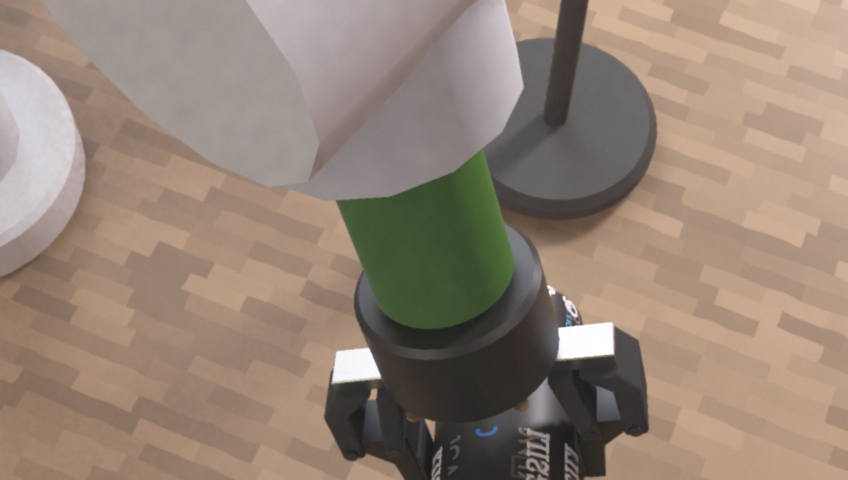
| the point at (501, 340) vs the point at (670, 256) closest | point at (501, 340) |
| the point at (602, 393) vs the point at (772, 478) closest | point at (602, 393) |
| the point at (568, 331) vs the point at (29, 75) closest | point at (568, 331) |
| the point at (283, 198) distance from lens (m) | 0.753 |
